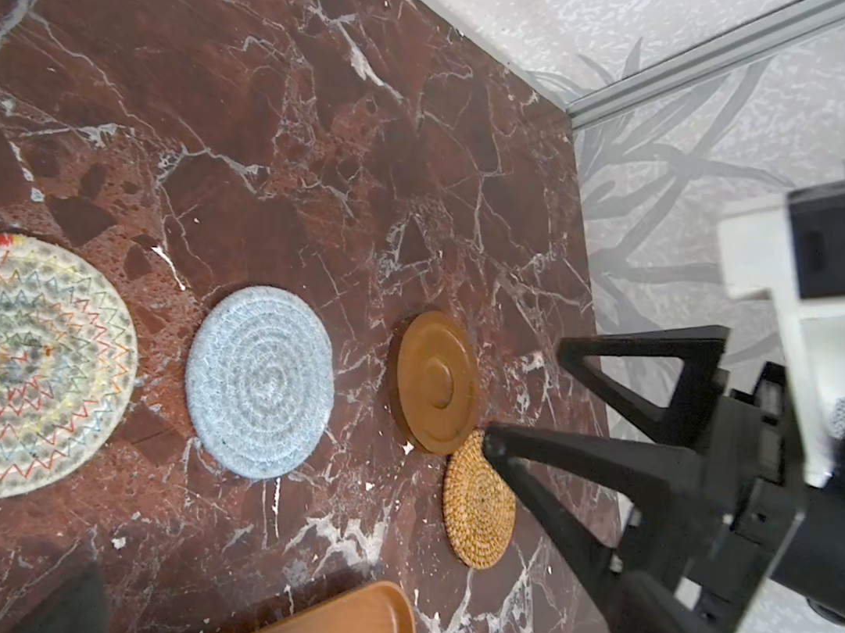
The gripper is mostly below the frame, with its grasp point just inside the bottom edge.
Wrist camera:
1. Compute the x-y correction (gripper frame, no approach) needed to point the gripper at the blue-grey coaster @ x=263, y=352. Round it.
5 cm to the left and 8 cm down
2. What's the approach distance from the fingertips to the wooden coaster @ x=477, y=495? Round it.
around 27 cm
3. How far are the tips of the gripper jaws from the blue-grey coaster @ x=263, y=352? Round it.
around 23 cm
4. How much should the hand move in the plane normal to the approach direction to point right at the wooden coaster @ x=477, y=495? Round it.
11 cm to the right and 25 cm down
